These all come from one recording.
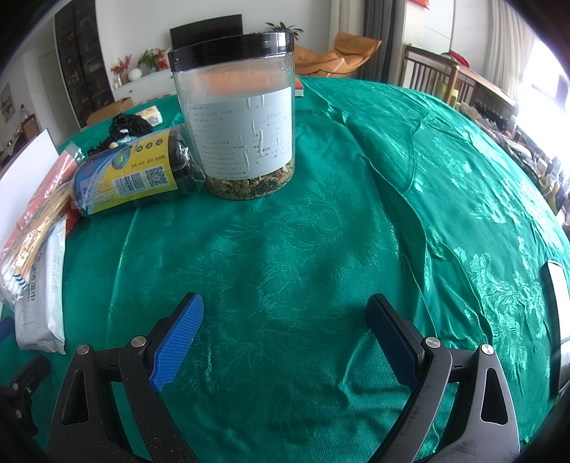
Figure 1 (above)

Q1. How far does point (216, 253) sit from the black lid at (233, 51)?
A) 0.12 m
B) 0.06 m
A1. A

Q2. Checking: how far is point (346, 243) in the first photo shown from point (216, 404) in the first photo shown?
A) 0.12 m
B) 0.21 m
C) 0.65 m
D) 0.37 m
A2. A

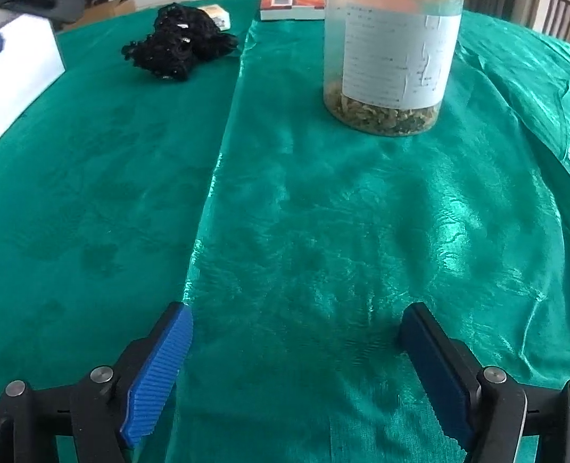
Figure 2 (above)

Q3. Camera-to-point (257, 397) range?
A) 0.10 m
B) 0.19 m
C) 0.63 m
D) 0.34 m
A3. A

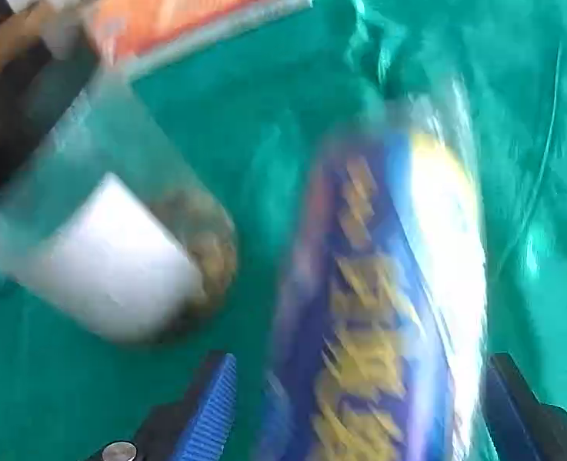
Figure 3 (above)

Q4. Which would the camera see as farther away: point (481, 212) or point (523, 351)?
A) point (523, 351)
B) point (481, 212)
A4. B

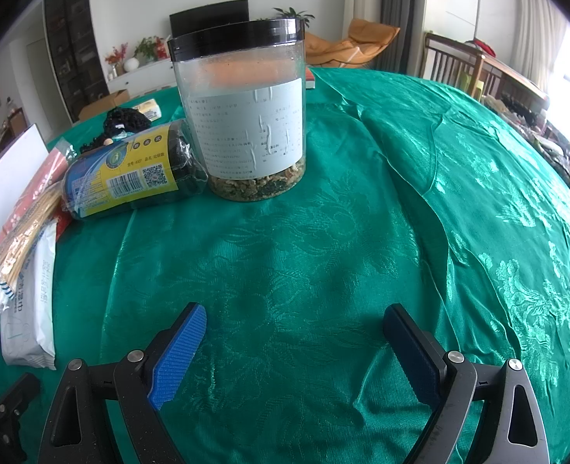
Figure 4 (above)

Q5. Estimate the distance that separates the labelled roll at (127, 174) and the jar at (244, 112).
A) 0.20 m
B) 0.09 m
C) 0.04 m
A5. B

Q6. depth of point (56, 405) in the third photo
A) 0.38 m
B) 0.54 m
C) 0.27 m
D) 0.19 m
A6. C

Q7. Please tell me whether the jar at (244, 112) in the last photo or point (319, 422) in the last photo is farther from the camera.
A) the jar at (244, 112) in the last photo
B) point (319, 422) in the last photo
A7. A

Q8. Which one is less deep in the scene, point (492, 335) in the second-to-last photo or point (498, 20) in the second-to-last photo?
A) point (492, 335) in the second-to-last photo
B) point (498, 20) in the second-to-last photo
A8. A

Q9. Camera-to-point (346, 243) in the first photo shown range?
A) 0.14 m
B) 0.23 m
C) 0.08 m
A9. A

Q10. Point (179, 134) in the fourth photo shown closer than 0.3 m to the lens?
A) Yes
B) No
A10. A

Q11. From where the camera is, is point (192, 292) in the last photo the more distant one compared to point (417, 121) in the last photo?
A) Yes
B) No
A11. B

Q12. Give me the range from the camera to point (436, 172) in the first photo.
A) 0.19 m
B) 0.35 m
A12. A

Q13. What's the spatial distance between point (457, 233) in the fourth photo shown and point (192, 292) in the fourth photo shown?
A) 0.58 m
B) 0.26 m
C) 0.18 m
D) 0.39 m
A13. C

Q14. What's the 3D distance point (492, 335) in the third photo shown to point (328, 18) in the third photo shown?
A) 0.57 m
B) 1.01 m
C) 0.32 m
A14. C

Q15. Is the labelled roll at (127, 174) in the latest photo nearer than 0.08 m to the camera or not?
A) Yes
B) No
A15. B

